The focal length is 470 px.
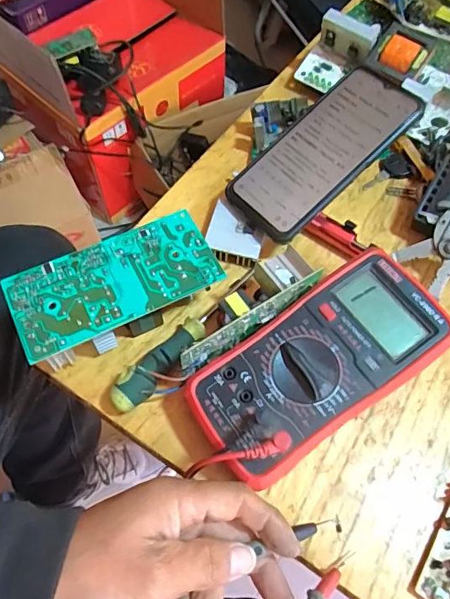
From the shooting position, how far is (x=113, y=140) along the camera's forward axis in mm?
906

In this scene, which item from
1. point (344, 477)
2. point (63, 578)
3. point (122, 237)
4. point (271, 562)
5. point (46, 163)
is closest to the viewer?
point (63, 578)

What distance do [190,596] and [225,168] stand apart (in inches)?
13.70

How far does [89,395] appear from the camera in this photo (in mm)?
347

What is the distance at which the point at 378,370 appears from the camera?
31.1 centimetres

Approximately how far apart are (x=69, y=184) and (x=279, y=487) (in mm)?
569

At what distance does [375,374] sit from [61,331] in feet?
0.707

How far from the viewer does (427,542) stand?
0.305 meters

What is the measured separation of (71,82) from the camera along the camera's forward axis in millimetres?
907

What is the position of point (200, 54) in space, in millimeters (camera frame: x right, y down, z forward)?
(-51, -499, 954)

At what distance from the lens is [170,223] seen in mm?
371

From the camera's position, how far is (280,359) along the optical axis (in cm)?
31.9

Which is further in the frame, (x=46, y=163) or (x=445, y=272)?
(x=46, y=163)

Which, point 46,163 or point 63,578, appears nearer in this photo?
point 63,578

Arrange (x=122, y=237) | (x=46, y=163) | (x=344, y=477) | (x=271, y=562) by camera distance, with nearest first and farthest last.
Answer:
(x=271, y=562) → (x=344, y=477) → (x=122, y=237) → (x=46, y=163)

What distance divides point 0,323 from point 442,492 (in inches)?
14.98

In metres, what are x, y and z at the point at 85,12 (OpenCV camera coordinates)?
(-0.294, -0.605, 0.991)

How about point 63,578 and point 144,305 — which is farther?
point 144,305

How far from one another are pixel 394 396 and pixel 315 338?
0.086m

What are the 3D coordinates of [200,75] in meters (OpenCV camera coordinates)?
(-0.052, -0.471, 0.984)

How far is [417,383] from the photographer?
1.171 ft

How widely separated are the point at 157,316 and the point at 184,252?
0.057 meters

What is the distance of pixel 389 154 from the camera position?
1.497 ft
